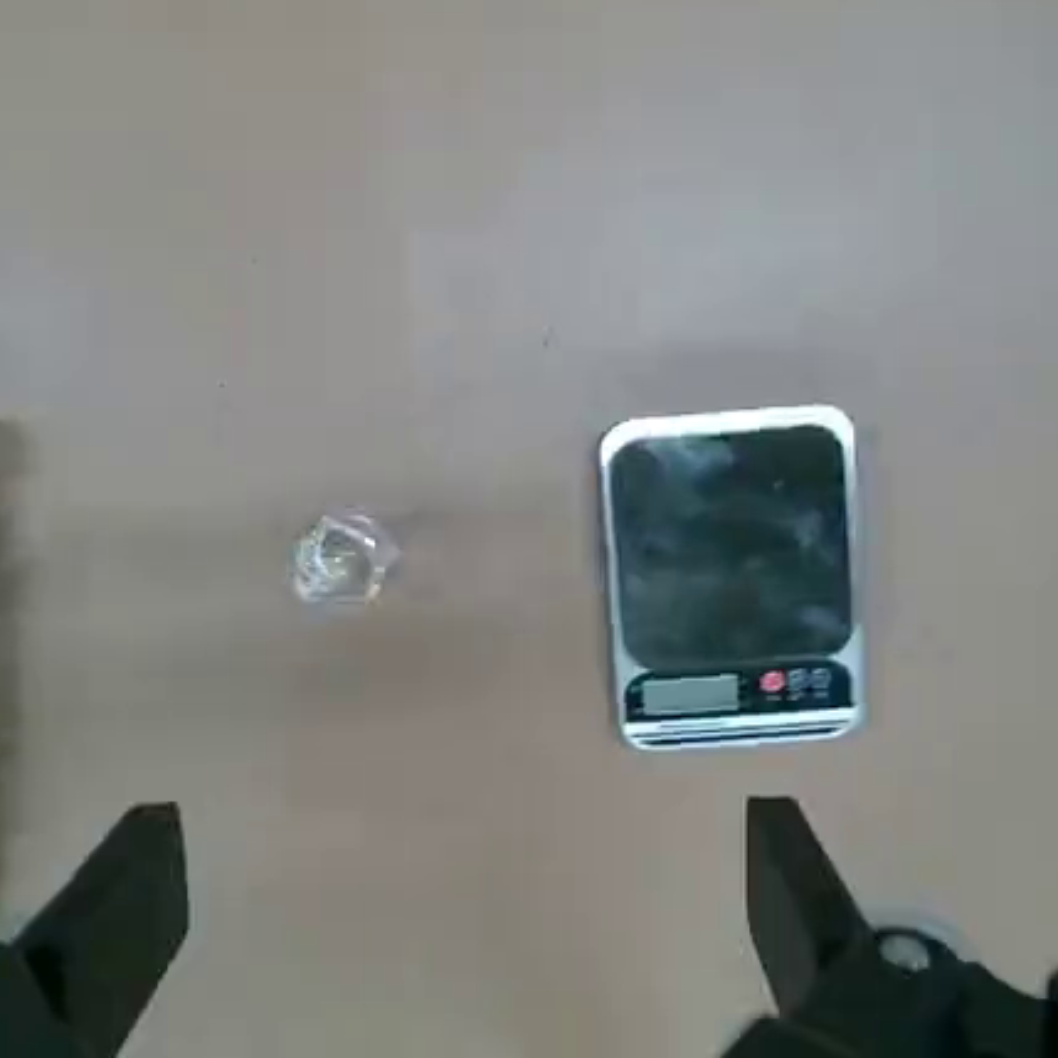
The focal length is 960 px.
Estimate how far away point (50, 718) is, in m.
0.603
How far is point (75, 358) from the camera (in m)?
0.578
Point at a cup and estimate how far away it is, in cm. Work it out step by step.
Pixel: (341, 558)
Edge pixels: (294, 558), (398, 558)
Span in pixels = 398 - 294 = 104 px
Actual span ≈ 6.4 cm
Distance from the camera = focal length * actual span / span in pixels = 960 * 6.4 / 104 = 59.1 cm
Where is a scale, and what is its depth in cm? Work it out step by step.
Pixel: (731, 573)
Edge pixels: (724, 412), (743, 745)
Span in pixels = sqrt((743 - 724)^2 + (745 - 412)^2) = 334 px
Actual span ≈ 20.4 cm
Distance from the camera = focal length * actual span / span in pixels = 960 * 20.4 / 334 = 58.6 cm
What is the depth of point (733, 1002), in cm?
62.0
